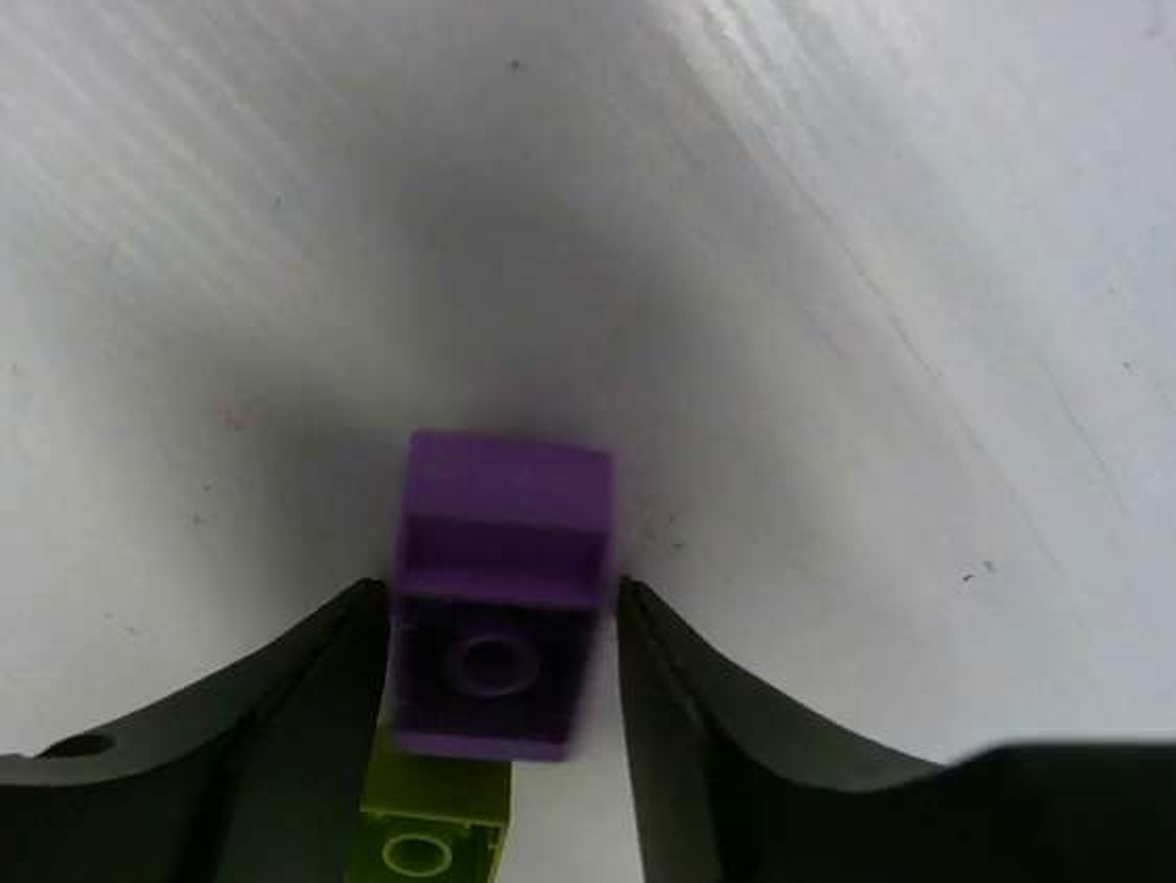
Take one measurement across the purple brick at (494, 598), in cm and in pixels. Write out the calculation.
True size ≈ 3.1 cm
Edges: (394, 589), (600, 609)
Size in pixels = √((600 − 394)² + (609 − 589)²) = 207 px
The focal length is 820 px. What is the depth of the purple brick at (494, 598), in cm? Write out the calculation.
Depth = focal length × true size / size in pixels = 820 × 3.1 / 207 = 12.3 cm
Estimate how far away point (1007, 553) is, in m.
0.144
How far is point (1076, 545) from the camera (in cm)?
14.3
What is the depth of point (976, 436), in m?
0.131
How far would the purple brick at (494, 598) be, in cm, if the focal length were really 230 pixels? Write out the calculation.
Depth = focal length × true size / size in pixels = 230 × 3.1 / 207 = 3.4 cm
